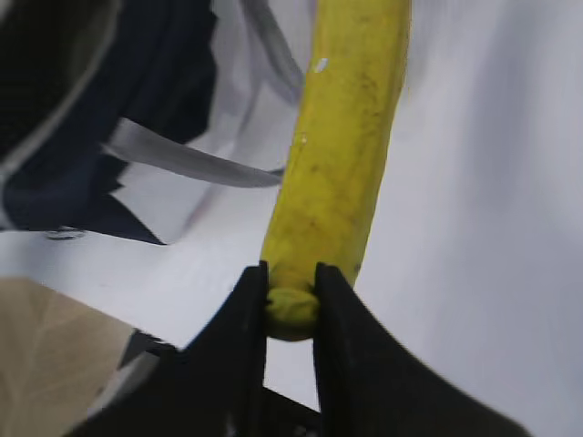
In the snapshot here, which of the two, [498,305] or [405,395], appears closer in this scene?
[405,395]

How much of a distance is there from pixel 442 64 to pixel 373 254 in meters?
0.171

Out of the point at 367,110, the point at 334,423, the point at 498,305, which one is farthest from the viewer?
the point at 498,305

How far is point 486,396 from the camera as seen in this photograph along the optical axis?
1.174ft

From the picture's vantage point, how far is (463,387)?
36.1 centimetres

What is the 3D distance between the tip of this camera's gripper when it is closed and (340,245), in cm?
2.0

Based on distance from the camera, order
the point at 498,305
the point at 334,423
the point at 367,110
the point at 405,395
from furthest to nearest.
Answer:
the point at 498,305 > the point at 367,110 > the point at 334,423 > the point at 405,395

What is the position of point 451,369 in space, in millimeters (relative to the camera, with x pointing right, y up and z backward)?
(127, -135, -363)

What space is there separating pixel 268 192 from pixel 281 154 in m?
0.036

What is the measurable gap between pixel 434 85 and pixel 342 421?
1.152 feet

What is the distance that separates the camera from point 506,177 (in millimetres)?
366

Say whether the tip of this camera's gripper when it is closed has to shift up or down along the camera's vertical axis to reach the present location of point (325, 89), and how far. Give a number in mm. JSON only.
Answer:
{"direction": "up", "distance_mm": 61}

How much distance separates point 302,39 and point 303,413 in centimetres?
32.2

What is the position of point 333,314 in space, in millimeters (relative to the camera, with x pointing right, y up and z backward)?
(8, -23, -92)

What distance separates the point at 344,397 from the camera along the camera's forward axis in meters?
0.072

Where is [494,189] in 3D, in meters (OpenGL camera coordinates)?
(0.164, 0.010, -0.367)

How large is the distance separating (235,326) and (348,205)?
2.19 inches

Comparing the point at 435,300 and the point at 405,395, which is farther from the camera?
the point at 435,300

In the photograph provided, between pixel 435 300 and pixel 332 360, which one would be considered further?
pixel 435 300

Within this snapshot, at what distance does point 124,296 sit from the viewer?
40.8cm

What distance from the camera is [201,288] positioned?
1.307 feet

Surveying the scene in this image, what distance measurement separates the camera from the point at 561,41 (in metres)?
0.366

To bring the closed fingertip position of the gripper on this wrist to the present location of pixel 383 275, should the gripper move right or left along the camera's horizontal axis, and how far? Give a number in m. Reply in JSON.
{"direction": "right", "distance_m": 0.076}

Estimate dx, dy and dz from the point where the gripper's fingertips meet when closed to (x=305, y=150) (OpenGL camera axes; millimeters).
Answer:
(5, 41, -13)

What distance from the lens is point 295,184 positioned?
0.129 metres

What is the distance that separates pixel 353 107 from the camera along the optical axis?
0.140 meters

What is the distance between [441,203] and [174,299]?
247 millimetres
